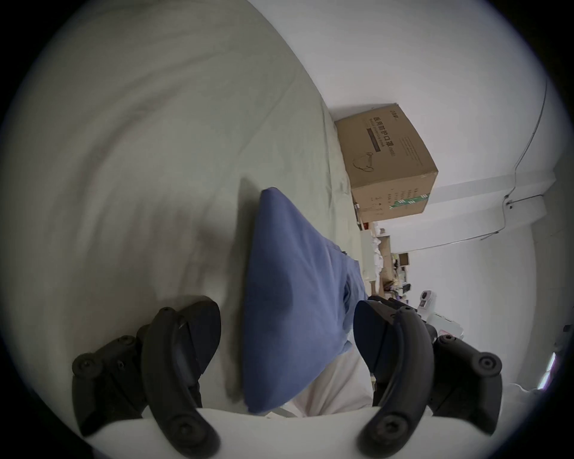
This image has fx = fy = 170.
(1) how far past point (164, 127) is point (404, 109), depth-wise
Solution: Just about 732 mm.
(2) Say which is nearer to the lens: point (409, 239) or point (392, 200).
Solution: That would be point (392, 200).
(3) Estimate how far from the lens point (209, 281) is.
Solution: It's about 89 mm away.
